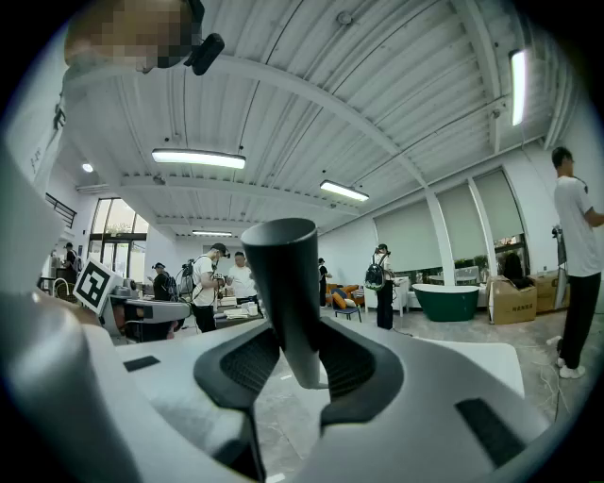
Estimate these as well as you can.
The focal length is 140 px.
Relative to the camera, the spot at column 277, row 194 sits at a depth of 2.77 meters.
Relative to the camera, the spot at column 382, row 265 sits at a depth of 2.26 meters.
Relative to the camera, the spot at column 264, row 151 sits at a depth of 1.80 meters.
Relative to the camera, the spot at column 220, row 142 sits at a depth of 1.50 meters.
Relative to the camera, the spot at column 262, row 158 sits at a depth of 1.94 meters.
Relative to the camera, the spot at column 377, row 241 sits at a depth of 3.80 meters.
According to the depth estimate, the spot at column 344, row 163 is 2.19 meters from the camera.
